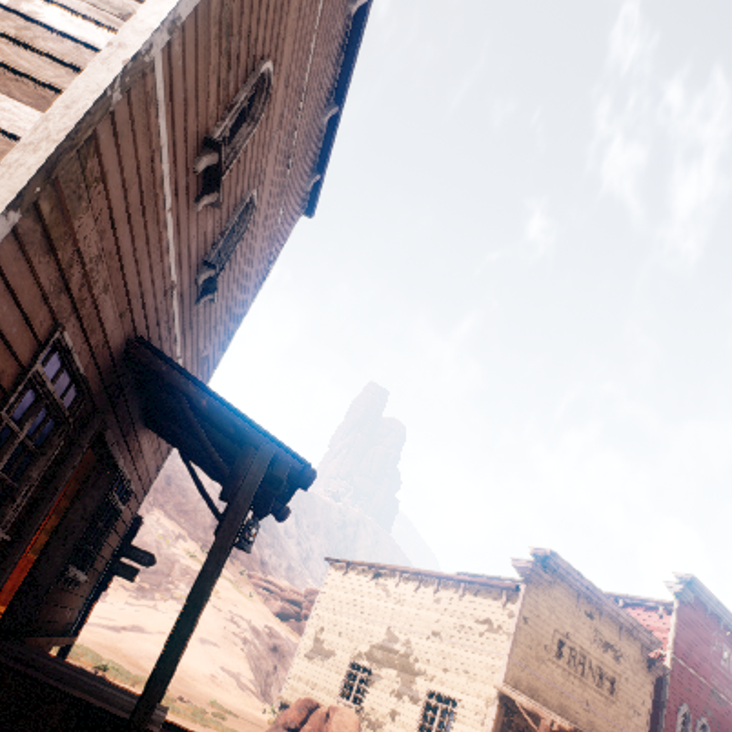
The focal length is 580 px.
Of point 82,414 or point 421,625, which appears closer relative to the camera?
point 82,414

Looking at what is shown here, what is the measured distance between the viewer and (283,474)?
5751 millimetres

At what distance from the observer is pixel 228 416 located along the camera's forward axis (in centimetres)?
581

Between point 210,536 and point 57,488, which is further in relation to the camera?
point 210,536

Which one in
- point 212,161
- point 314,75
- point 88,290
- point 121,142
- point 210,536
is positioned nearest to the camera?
point 121,142

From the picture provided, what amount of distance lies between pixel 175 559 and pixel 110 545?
37310 mm

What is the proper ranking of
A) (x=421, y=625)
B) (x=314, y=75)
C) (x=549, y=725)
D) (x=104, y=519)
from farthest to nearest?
(x=421, y=625), (x=549, y=725), (x=314, y=75), (x=104, y=519)

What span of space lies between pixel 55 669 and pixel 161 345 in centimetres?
372

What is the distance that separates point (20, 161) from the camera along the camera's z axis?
10.4 ft

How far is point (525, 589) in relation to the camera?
19623mm

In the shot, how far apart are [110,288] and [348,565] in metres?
23.1

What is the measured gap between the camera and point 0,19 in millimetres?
3578

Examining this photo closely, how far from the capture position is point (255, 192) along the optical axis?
8283 millimetres

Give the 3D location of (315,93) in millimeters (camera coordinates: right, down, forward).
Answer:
(-879, -4406, 9721)

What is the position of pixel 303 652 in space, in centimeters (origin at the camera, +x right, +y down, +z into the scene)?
(-281, 1244, 2437)

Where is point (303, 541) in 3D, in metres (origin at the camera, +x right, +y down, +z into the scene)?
(-8.94, 24.20, 77.96)

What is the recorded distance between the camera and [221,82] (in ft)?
17.8

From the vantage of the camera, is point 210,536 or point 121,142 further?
point 210,536

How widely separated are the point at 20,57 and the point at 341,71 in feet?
26.6

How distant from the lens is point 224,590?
41464mm

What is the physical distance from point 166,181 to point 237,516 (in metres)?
3.13

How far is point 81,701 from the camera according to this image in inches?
180

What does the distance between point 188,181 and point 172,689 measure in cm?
1939
